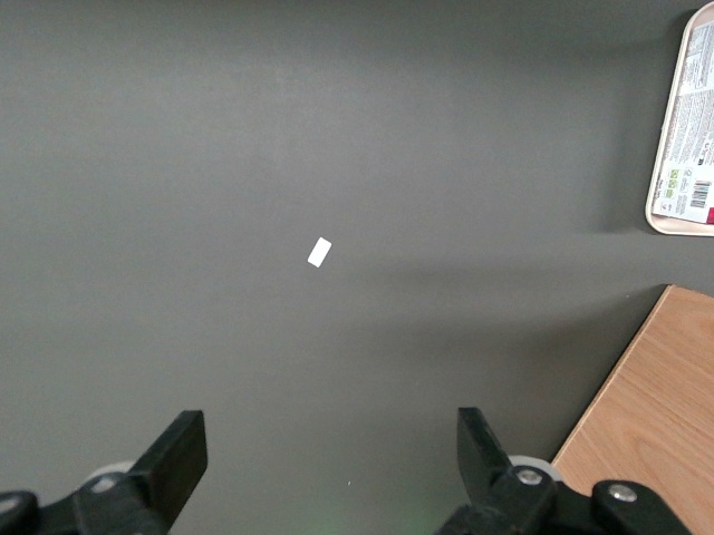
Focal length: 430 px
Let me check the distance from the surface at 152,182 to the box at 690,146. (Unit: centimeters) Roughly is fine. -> about 63 centimetres
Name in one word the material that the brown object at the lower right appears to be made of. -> Wood
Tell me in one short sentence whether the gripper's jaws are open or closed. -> The gripper's jaws are open.
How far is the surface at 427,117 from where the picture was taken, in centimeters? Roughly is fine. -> about 52 centimetres
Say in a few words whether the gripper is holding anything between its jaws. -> No, nothing is held.
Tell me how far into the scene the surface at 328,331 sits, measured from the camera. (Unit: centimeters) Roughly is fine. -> about 59 centimetres
